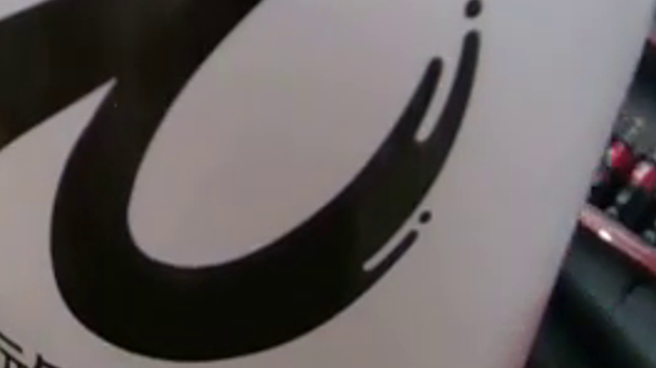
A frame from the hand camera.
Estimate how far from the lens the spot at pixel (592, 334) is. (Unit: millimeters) The spot at pixel (592, 334) sits about 96 mm away.
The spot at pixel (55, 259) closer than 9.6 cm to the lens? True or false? True.
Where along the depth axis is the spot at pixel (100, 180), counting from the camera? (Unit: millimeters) Depth: 60 mm.
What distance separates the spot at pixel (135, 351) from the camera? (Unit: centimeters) The depth is 6.7 cm.
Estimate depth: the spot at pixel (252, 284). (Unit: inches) The depth is 2.5 in.
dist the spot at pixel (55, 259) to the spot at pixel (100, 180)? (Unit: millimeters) Looks like 9 mm.
